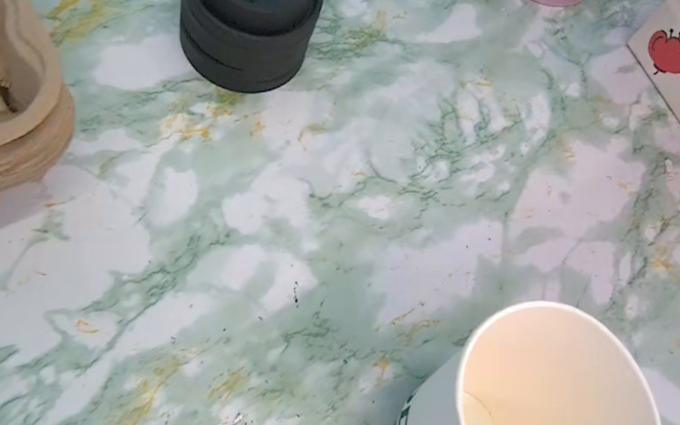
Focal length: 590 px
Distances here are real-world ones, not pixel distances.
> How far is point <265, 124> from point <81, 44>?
0.132 m
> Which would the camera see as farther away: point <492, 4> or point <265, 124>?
point <492, 4>
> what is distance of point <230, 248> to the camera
0.348 m
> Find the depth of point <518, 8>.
0.501 m
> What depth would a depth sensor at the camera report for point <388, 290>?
0.364 m
